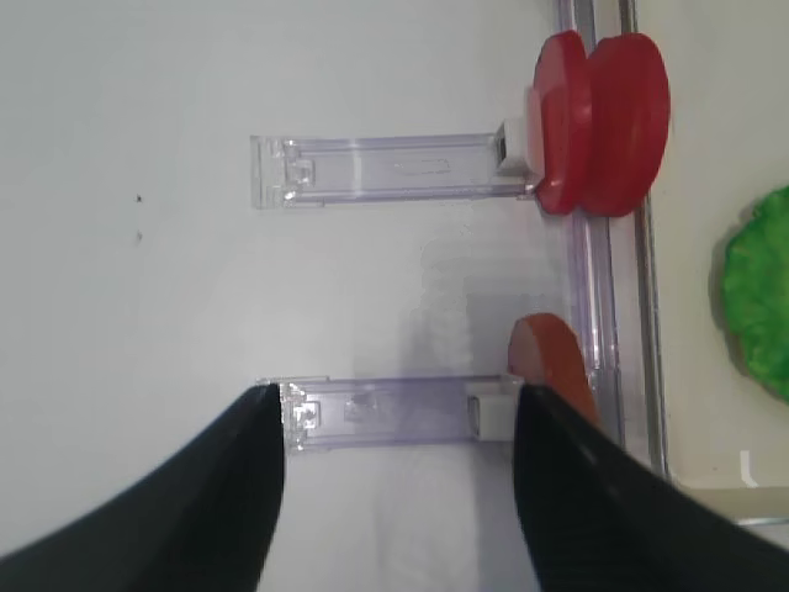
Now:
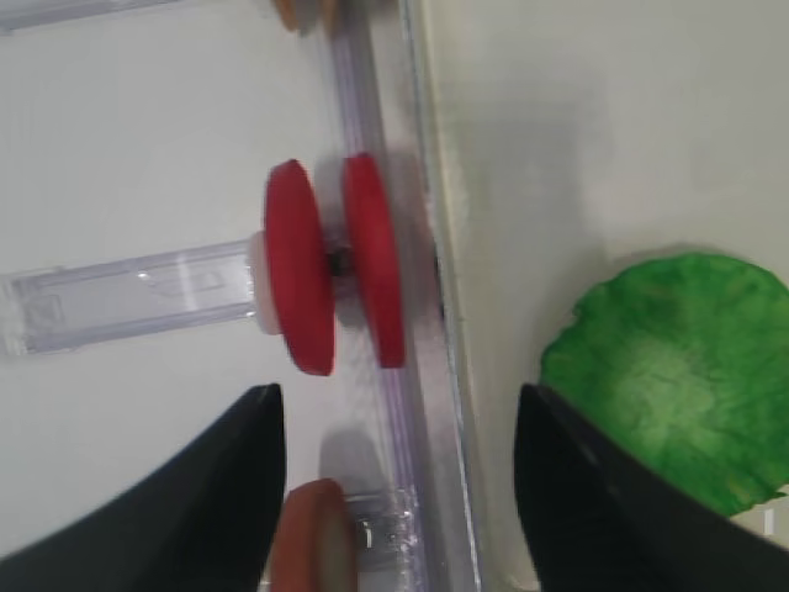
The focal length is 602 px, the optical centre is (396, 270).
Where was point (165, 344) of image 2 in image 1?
[394, 212]
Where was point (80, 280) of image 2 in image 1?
[335, 150]
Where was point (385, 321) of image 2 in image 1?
[650, 143]
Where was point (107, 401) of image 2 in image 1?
[337, 254]
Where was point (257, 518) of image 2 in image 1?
on the gripper
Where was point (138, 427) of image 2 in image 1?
[359, 281]
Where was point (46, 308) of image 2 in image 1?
[302, 169]
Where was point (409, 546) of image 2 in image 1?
hidden
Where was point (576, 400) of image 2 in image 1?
[752, 290]
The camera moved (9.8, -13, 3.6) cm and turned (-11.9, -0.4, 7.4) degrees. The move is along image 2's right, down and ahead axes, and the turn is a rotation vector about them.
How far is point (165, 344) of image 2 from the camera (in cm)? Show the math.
In image 1: (394, 212)
Lens distortion: small
With the camera's turn undone = (394, 212) rotated by (11.9, 0.4, -7.4) degrees = (382, 82)
Disparity in y = 82 − 344 = -262 px
Pixels from centre = 82 − 270 = -188 px
Depth = (focal length × move down − pixels from centre × move ahead) ÷ disparity = (602 × (-13) − (-188) × 3.6) ÷ (-262) = (-7826 − (-676.8)) ÷ (-262) = -7149.2 ÷ (-262) = 27.3 cm
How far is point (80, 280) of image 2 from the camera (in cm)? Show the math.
In image 1: (335, 150)
Lens distortion: small
With the camera's turn undone = (335, 150) rotated by (11.9, 0.4, -7.4) degrees = (311, 22)
Disparity in y = 22 − 280 = -258 px
Pixels from centre = 22 − 270 = -248 px
Depth = (focal length × move down − pixels from centre × move ahead) ÷ disparity = (602 × (-13) − (-248) × 3.6) ÷ (-258) = (-7826 − (-892.8)) ÷ (-258) = -6933.2 ÷ (-258) = 26.9 cm
